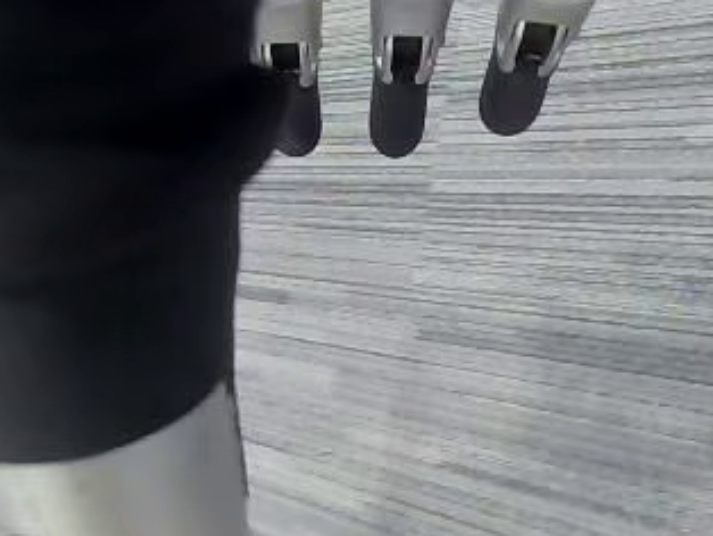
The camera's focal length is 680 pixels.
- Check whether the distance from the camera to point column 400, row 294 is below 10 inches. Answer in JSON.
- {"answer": false}
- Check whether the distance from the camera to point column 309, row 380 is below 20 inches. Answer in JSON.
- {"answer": false}
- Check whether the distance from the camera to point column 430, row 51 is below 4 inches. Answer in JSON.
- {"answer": false}
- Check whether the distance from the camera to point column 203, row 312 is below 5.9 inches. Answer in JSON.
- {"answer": true}
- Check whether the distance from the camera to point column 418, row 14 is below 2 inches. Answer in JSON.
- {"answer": false}
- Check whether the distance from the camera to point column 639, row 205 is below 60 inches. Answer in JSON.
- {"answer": true}
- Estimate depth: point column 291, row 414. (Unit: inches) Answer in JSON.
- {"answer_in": 29.3}
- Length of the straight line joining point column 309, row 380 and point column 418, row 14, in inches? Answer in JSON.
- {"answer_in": 24.5}
